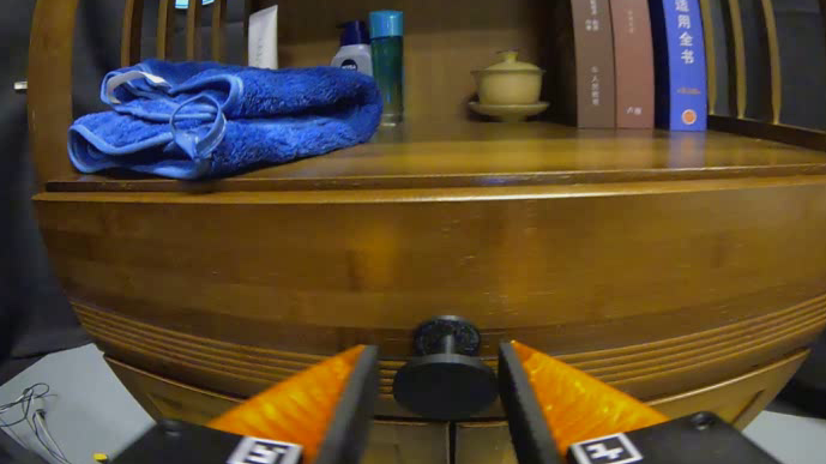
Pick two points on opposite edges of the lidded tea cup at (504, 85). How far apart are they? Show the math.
Real span ≈ 7.1 cm
Edge pixels: (474, 78), (541, 95)
Span in pixels = √((541 − 474)² + (95 − 78)²) = 69 px
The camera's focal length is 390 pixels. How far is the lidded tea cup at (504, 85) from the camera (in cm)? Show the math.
Distance = focal length × real span ÷ span in pixels = 390 × 7.1 ÷ 69 = 40.1 cm
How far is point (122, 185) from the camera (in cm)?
15.6
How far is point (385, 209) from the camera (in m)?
0.14
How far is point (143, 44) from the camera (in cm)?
25.4
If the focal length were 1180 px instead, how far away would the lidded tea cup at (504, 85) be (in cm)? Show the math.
Distance = focal length × real span ÷ span in pixels = 1180 × 7.1 ÷ 69 = 121.4 cm
